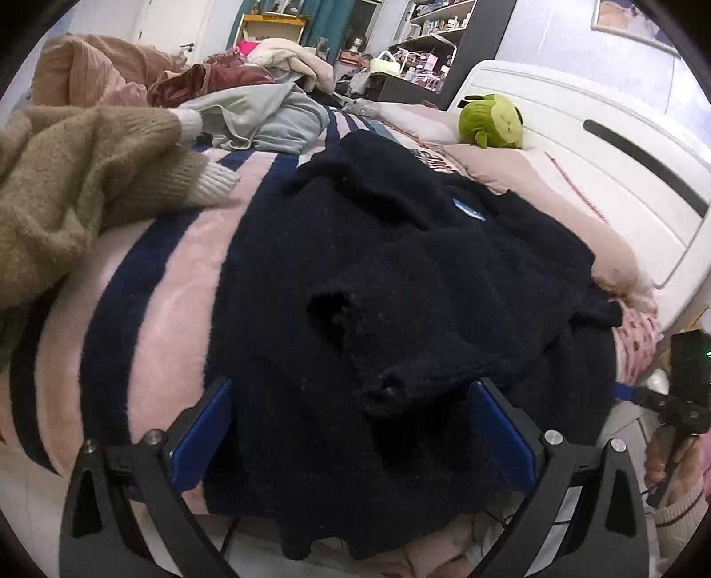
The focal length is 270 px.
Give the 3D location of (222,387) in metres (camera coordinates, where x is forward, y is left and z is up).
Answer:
(0.094, 0.051, -0.034)

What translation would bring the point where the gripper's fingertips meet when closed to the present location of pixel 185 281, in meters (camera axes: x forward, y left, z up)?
(0.001, 0.094, 0.045)

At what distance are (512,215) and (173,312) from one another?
42.6 cm

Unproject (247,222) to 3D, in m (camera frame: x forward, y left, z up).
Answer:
(0.188, 0.079, 0.058)

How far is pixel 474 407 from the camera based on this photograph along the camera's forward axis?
0.10 m

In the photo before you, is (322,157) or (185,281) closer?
(185,281)

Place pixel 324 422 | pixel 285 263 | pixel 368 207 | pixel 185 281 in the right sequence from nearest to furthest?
pixel 324 422, pixel 185 281, pixel 285 263, pixel 368 207

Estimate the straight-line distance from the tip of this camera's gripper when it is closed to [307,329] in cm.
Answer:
3.0

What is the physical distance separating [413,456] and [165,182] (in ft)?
0.75

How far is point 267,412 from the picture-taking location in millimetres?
100

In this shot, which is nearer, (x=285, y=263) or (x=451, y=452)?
(x=451, y=452)

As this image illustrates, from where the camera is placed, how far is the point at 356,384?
0.382 ft

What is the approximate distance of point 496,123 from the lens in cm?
63.8

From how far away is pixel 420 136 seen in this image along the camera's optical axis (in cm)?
80.6

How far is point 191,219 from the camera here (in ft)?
0.56

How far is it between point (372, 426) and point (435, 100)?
1719 millimetres

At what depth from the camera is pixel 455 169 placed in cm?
63.4

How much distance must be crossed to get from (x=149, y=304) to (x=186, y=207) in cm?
10.1

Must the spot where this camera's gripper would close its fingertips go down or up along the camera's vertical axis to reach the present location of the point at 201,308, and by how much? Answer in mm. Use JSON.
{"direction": "up", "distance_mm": 30}

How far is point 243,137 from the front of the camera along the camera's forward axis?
13.16 inches

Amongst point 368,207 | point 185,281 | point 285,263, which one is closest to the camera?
point 185,281

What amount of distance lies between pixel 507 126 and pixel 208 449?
101.3 centimetres

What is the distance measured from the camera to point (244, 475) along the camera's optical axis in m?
0.08

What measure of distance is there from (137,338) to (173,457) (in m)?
0.07

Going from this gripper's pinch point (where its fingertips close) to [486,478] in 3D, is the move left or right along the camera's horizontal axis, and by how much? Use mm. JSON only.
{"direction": "right", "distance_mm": 64}

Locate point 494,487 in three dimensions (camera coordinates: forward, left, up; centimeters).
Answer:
(9.7, -6.9, -9.2)

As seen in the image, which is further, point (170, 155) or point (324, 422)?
point (170, 155)
